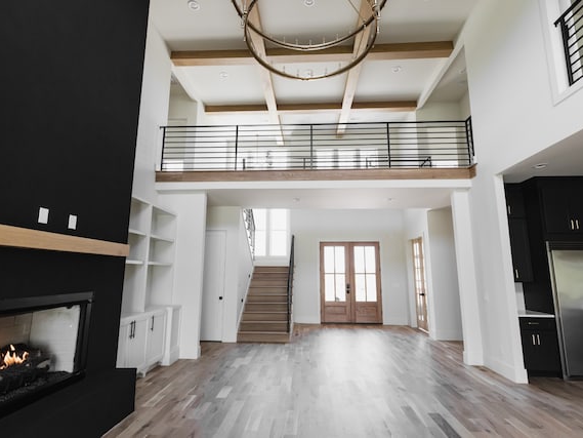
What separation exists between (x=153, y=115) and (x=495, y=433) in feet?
19.6

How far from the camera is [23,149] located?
2207mm

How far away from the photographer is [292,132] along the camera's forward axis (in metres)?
9.72

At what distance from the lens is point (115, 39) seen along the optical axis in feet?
10.9

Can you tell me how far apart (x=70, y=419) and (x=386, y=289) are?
778cm

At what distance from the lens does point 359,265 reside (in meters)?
8.98

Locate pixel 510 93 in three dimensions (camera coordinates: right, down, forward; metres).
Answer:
(2.82, -1.61, 3.97)

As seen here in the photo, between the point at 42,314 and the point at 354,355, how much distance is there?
4.40m

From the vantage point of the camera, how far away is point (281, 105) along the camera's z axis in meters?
7.75

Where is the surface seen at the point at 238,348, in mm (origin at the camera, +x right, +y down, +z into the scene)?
(-988, 2392, 5743)

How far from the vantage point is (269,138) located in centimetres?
952

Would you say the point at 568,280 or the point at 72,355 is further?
the point at 568,280

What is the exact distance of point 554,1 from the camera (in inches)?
130

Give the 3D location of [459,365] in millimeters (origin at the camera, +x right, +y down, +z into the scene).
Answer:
(2536, 2212, 4663)

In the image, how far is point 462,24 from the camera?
522 cm

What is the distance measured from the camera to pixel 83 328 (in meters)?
2.82

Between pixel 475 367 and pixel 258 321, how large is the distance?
3975 mm

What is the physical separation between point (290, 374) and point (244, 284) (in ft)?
11.0

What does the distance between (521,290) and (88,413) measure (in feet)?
17.9

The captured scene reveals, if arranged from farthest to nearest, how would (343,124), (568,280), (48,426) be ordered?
1. (343,124)
2. (568,280)
3. (48,426)

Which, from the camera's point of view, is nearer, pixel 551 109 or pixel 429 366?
pixel 551 109

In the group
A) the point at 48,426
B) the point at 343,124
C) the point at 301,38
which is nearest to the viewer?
the point at 48,426
